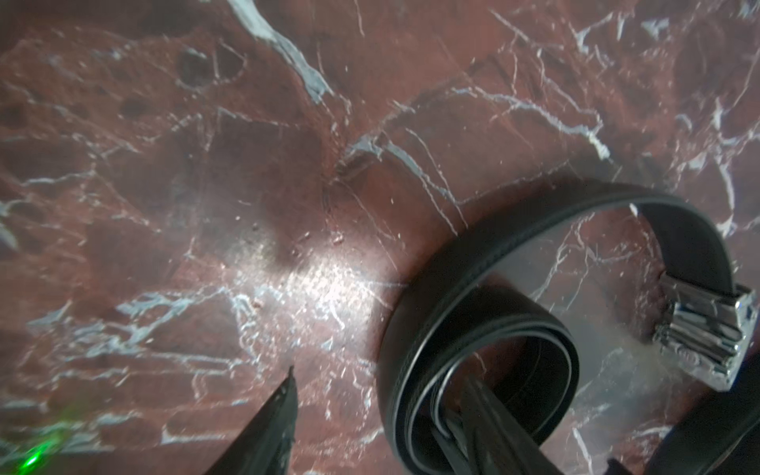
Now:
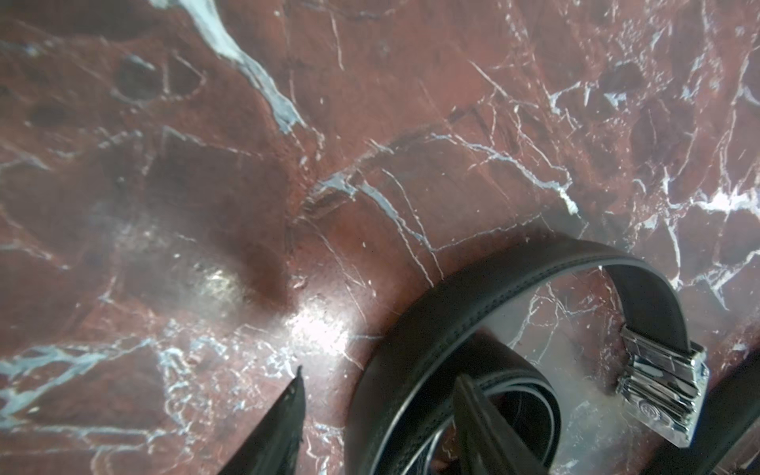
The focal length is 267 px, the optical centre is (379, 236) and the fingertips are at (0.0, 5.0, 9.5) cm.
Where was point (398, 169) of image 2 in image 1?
[420, 127]
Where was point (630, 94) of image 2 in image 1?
[674, 18]
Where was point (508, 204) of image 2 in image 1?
[532, 153]
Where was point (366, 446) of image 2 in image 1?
[393, 381]
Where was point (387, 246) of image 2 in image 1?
[413, 201]
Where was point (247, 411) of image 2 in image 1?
[302, 347]
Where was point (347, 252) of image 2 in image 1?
[377, 209]
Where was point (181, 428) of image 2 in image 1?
[253, 359]
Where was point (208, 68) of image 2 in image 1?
[248, 50]
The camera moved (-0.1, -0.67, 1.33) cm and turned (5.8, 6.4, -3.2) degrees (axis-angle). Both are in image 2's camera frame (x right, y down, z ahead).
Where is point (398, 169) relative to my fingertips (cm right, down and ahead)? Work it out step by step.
Same point in image 1: (420, 127)
Lens distortion: small
Corrected for the turn = (420, 127) rotated by (-5.8, -6.4, 3.2) degrees = (394, 160)
Disparity in y = 160 - 169 = -9 px, too small to triangulate
Depth by eye ≈ 11.8 cm
Right of the camera ≈ 0.8 cm
Down from the camera ≈ -2.8 cm
From the fingertips = (right, down, depth) - fingertips = (0.8, -2.8, 11.8) - (0.0, 5.0, 9.5) = (0.8, -7.8, 2.3) cm
Between the fingers? no
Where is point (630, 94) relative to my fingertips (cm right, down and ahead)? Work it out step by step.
Same point in image 1: (674, 18)
Lens distortion: small
Corrected for the turn = (674, 18) rotated by (-5.8, -6.4, 3.2) degrees = (608, 92)
Disparity in x = 608 - 630 = -22 px
Pixels from centre = 608 - 379 = 229 px
Depth = (focal length * move right - pixels from centre * move ahead) / disparity = (267 * (-0.1) - 229 * 1.33) / (-22) = (-26.7 - 304.57) / (-22) = -331.27 / (-22) = 15.1 cm
Right of the camera ≈ 14.3 cm
Down from the camera ≈ -7.6 cm
From the fingertips = (right, down, depth) - fingertips = (14.3, -7.6, 15.1) - (0.0, 5.0, 9.5) = (14.3, -12.6, 5.6) cm
Between the fingers? no
